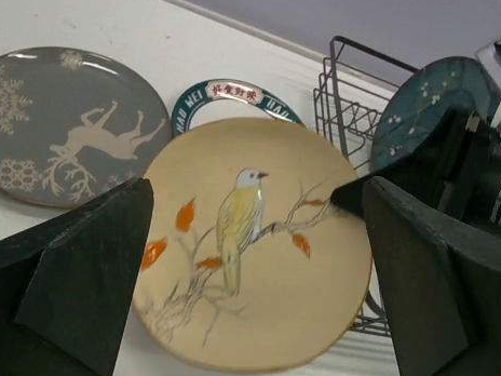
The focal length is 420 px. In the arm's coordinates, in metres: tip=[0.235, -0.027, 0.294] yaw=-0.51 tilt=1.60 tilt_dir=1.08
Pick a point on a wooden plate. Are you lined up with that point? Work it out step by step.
Wooden plate: at (253, 282)
Going straight down, the gripper lands at: (125, 362)
Error right in the picture ≈ 0.069 m
Error up in the picture ≈ 0.041 m
Picture right, in the arm's axes = (cos(yaw), sin(yaw)) = (cos(-0.51), sin(-0.51)) = (0.873, -0.488)
Picture up, in the arm's axes = (-sin(yaw), cos(yaw)) = (0.488, 0.873)
Move = error right · picture right + error up · picture up = 0.069 · (0.873, -0.488) + 0.041 · (0.488, 0.873) = (0.080, 0.002) m
New position = tip + move = (0.235, -0.027) + (0.080, 0.002) = (0.315, -0.025) m
Distance to move = √(0.080² + 0.002²) = 0.080 m
Lined up (within 0.02 m)? 0.080 ≥ 0.02, so no
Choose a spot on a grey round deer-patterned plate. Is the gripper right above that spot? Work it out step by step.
Grey round deer-patterned plate: at (53, 125)
Going straight down, the gripper lands at: (125, 362)
Error right in the picture ≈ -0.123 m
Error up in the picture ≈ 0.220 m
Picture right, in the arm's axes = (cos(yaw), sin(yaw)) = (cos(-0.51), sin(-0.51)) = (0.873, -0.488)
Picture up, in the arm's axes = (-sin(yaw), cos(yaw)) = (0.488, 0.873)
Move = error right · picture right + error up · picture up = -0.123 · (0.873, -0.488) + 0.220 · (0.488, 0.873) = (0.000, 0.252) m
New position = tip + move = (0.235, -0.027) + (0.000, 0.252) = (0.235, 0.225) m
Distance to move = √(0.000² + 0.252²) = 0.252 m
Lined up (within 0.02 m)? 0.252 ≥ 0.02, so no
